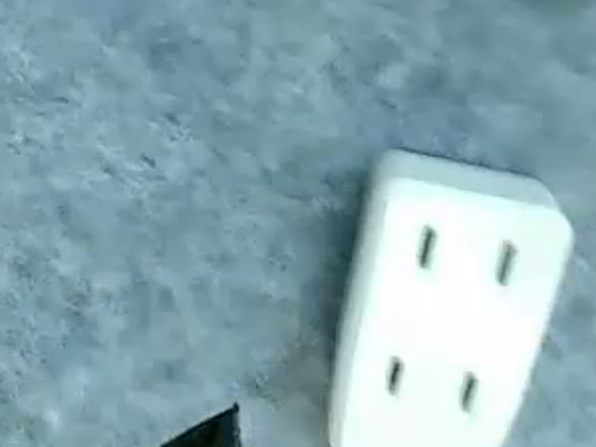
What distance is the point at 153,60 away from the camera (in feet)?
0.475

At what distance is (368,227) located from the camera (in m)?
0.142

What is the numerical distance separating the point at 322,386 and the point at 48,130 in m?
0.066

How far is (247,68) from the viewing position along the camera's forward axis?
0.477 feet

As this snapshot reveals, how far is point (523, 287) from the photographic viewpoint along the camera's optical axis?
0.138m

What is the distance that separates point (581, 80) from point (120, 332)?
0.089 metres

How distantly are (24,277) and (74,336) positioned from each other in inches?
0.55

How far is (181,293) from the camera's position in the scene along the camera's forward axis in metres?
0.158

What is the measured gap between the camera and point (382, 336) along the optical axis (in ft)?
0.462

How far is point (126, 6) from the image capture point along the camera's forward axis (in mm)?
142

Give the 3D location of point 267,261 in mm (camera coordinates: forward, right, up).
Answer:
(156, -5, -7)

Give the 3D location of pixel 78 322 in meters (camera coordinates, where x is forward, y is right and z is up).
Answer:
(0.160, -0.040, -0.018)

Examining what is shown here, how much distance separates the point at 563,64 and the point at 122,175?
0.241 ft

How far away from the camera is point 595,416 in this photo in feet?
0.548

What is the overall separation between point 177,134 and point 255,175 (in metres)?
0.014

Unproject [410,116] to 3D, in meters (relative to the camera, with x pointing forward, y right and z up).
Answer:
(0.148, 0.018, 0.017)

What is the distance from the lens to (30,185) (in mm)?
151

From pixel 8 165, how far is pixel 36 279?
2.1 cm
